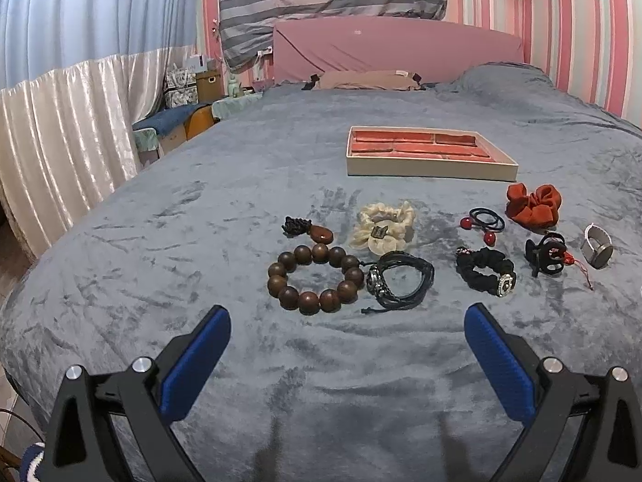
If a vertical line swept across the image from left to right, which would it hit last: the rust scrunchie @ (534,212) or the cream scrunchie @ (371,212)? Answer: The rust scrunchie
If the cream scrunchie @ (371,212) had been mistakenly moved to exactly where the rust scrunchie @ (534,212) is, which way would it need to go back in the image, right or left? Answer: Left
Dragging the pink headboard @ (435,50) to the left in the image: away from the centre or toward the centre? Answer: Toward the centre
